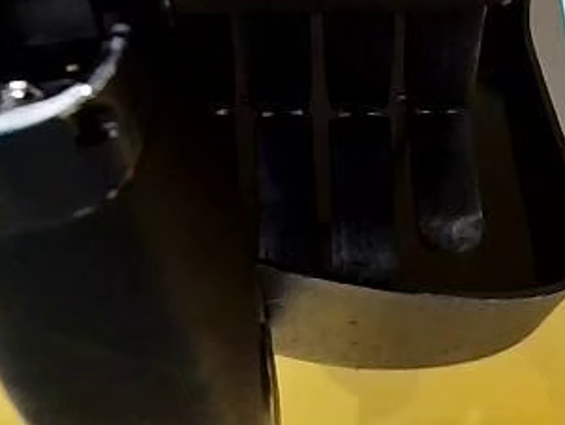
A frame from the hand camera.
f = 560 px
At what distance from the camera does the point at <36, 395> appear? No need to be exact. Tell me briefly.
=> 0.08 meters from the camera.
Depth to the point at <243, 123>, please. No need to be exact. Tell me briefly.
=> About 0.12 meters.
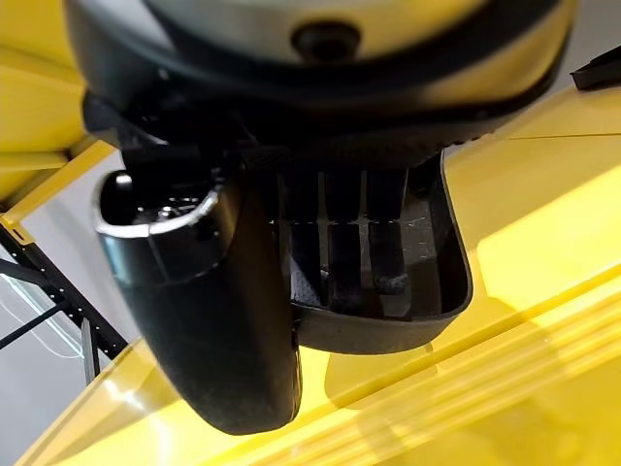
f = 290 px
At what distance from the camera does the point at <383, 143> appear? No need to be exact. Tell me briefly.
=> 0.06 meters from the camera.
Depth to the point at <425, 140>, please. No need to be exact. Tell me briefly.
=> About 0.06 meters.
